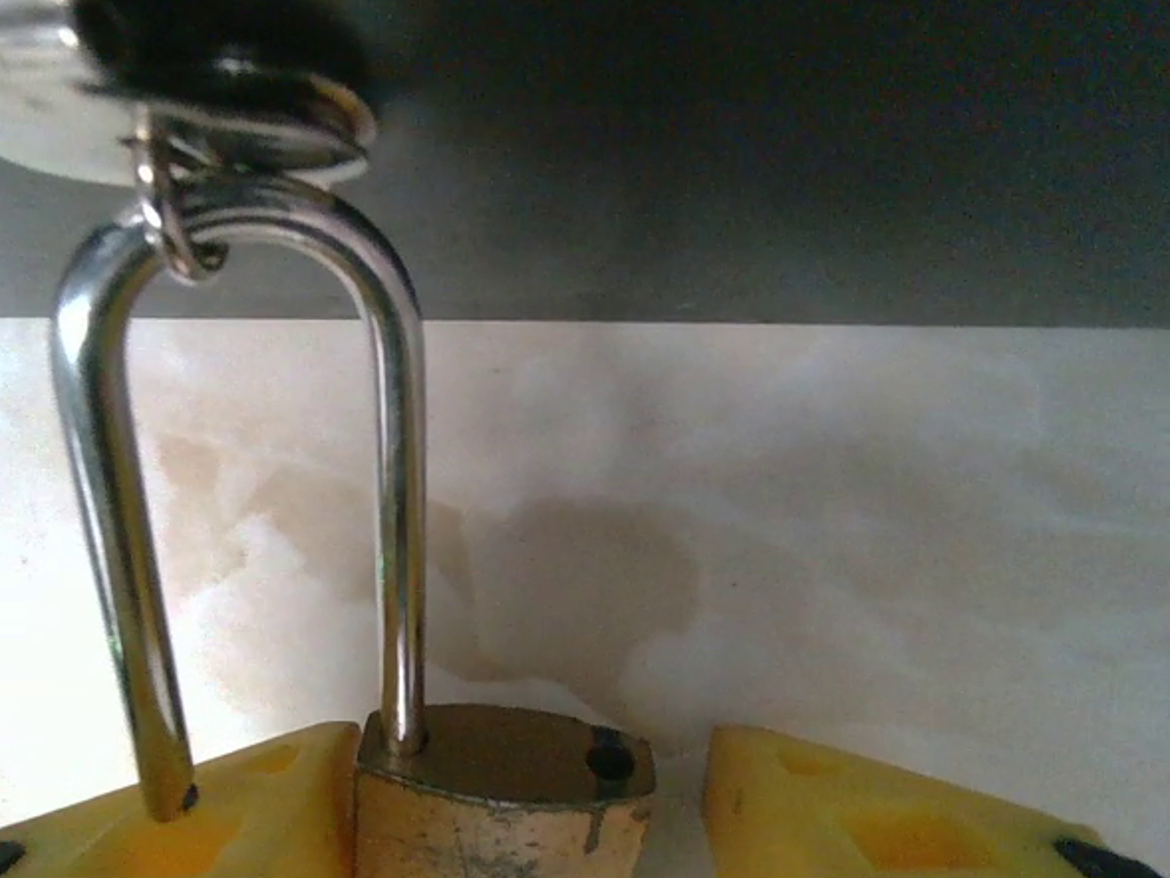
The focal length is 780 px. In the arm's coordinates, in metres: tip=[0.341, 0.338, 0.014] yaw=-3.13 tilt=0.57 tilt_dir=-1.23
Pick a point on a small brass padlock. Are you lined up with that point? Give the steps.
Small brass padlock: pixel (493, 839)
Going straight down, the gripper lands at: (540, 762)
Offset right in the image ≈ -0.001 m
Offset up in the image ≈ -0.002 m
Image right, in the arm's axes = (cos(yaw), sin(yaw)) = (cos(-3.13), sin(-3.13)) = (-1.000, -0.012)
Image up, in the arm's axes = (-sin(yaw), cos(yaw)) = (0.012, -1.000)
Move = offset right × image right + offset up × image up = -0.001 × (-1.000, -0.012) + (-0.002) × (0.012, -1.000) = (0.001, 0.002) m
Target = tip + move = (0.341, 0.338) + (0.001, 0.002) = (0.342, 0.340) m
Length of the move = √(0.001² + 0.002²) = 0.002 m
Lined up (within 0.02 m)? 0.002 < 0.02, so yes
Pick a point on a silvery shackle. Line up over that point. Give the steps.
Silvery shackle: pixel (247, 221)
Going straight down, the gripper lands at: (540, 762)
Offset right in the image ≈ -0.008 m
Offset up in the image ≈ 0.047 m
Image right, in the arm's axes = (cos(yaw), sin(yaw)) = (cos(-3.13), sin(-3.13)) = (-1.000, -0.012)
Image up, in the arm's axes = (-sin(yaw), cos(yaw)) = (0.012, -1.000)
Move = offset right × image right + offset up × image up = -0.008 × (-1.000, -0.012) + 0.047 × (0.012, -1.000) = (0.009, -0.047) m
Target = tip + move = (0.341, 0.338) + (0.009, -0.047) = (0.350, 0.291) m
Length of the move = √(0.009² + (-0.047)²) = 0.048 m
Lined up before moving (within 0.02 m)? 0.048 ≥ 0.02, so no
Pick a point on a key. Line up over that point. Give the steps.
Key: pixel (8, 112)
Going straight down, the gripper lands at: (540, 762)
Offset right in the image ≈ -0.015 m
Offset up in the image ≈ 0.049 m
Image right, in the arm's axes = (cos(yaw), sin(yaw)) = (cos(-3.13), sin(-3.13)) = (-1.000, -0.012)
Image up, in the arm's axes = (-sin(yaw), cos(yaw)) = (0.012, -1.000)
Move = offset right × image right + offset up × image up = -0.015 × (-1.000, -0.012) + 0.049 × (0.012, -1.000) = (0.016, -0.049) m
Target = tip + move = (0.341, 0.338) + (0.016, -0.049) = (0.357, 0.289) m
Length of the move = √(0.016² + (-0.049)²) = 0.052 m
Lined up before moving (within 0.02 m)? 0.052 ≥ 0.02, so no
